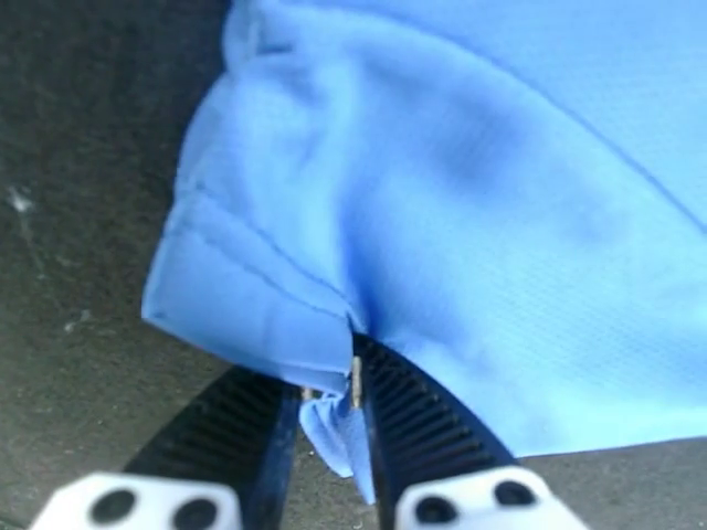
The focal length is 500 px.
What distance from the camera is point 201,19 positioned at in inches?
2.80

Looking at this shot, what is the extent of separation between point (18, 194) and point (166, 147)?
0.106 ft

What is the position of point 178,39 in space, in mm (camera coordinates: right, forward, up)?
(-28, 73, 33)

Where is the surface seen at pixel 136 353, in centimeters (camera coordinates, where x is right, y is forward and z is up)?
(-5.6, 12.0, -2.1)

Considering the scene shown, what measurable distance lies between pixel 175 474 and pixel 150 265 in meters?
0.040

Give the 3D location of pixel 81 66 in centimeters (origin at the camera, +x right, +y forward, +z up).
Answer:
(-4.3, 7.5, 3.0)

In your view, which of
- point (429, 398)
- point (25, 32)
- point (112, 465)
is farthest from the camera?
point (112, 465)

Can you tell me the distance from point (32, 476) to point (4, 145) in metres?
0.135

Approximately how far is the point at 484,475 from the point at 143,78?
0.082 metres

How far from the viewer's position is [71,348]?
4.73 inches

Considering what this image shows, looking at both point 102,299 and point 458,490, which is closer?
point 458,490

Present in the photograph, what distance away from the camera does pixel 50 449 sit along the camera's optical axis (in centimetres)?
15.5

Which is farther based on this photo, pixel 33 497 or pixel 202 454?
pixel 33 497

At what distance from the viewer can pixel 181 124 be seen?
8.2cm

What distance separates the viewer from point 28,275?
0.345ft

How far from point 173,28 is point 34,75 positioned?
0.024m

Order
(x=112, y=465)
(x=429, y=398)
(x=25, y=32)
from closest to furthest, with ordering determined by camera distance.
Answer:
(x=25, y=32), (x=429, y=398), (x=112, y=465)

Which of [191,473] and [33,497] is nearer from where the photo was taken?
[191,473]

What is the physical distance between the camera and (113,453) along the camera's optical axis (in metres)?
0.152

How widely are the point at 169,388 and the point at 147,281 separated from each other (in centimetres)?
3.9

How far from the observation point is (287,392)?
0.343 feet

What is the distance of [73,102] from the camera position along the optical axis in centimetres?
7.9

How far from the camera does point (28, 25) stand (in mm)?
72
